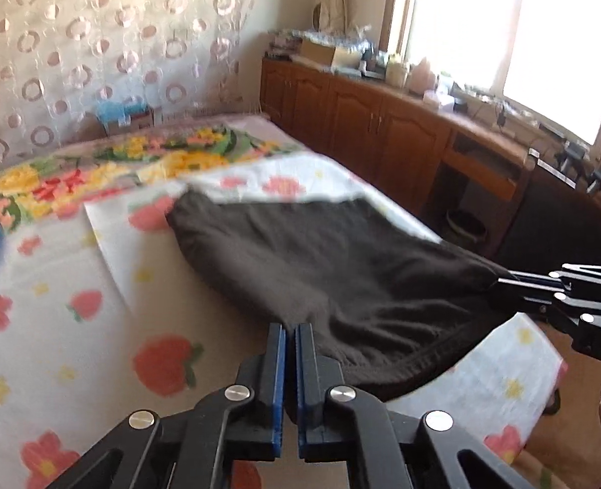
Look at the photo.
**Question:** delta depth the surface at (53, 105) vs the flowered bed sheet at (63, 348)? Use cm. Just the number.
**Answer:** 105.6

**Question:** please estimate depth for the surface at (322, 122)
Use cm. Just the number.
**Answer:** 169.9

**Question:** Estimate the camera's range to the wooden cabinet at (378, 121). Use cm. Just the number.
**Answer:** 140.5

